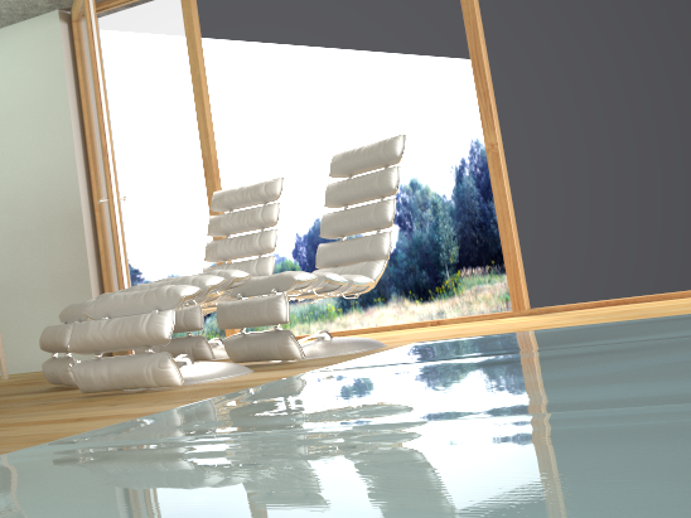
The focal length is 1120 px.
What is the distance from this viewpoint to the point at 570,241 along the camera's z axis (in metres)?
6.13

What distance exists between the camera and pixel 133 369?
14.1 ft

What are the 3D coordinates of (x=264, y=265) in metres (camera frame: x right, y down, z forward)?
(-0.46, 0.03, 6.29)

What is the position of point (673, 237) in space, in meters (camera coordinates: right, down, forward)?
(1.67, -0.12, 5.90)

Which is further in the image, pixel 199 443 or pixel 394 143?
pixel 394 143

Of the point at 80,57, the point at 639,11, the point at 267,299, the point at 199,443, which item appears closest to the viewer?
the point at 199,443

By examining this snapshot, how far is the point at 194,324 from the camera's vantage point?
19.0 feet

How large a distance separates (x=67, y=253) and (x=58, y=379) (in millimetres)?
2456

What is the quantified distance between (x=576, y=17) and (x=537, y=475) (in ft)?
15.7

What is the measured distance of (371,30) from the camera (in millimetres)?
6590

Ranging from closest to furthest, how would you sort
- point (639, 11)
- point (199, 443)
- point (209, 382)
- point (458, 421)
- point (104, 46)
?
point (458, 421) < point (199, 443) < point (209, 382) < point (639, 11) < point (104, 46)

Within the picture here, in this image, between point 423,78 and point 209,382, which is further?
point 423,78

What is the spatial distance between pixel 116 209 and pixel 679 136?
10.5 ft

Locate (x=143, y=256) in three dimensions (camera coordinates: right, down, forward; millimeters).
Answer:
(-4298, -44, 23580)

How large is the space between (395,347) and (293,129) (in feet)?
7.31

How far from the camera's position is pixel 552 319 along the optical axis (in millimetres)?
5561

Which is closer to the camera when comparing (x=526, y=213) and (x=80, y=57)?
(x=526, y=213)

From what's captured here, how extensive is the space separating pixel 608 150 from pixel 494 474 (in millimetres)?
4549

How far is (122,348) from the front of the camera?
4.37 metres

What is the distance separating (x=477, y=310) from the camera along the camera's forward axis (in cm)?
639

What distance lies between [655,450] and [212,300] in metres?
4.37

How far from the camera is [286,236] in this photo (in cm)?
692

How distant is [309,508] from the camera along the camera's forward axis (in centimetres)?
163
